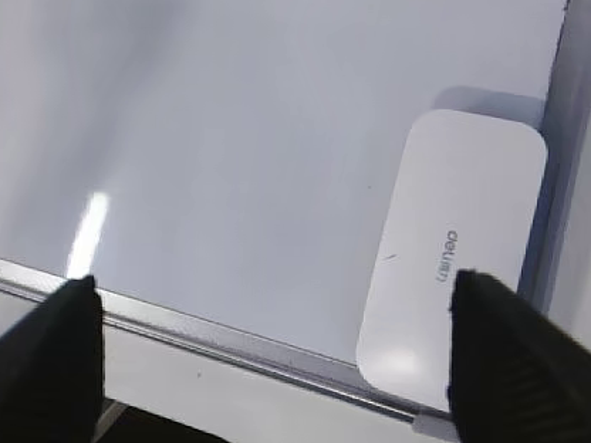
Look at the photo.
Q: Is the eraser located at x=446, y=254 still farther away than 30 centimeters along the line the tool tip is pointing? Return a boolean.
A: false
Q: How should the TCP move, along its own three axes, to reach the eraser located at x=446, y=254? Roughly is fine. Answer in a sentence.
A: The hand-frame displacement from the fingertips to the eraser located at x=446, y=254 is 3 inches to the right, 4 inches down and 7 inches forward.
